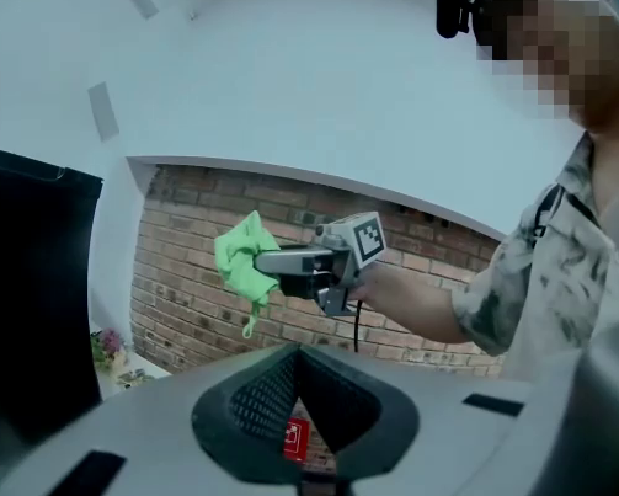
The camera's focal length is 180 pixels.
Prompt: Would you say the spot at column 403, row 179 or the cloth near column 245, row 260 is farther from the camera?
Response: The more distant is the spot at column 403, row 179.

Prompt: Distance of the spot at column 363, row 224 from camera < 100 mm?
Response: no

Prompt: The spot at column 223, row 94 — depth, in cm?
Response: 48.9 cm, roughly.

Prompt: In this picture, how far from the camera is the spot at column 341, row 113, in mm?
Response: Roughly 495 mm from the viewpoint.

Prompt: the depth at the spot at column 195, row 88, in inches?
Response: About 19.2 in from the camera.

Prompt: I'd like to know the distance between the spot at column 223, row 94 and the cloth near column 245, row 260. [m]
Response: About 0.643 m, straight-line.

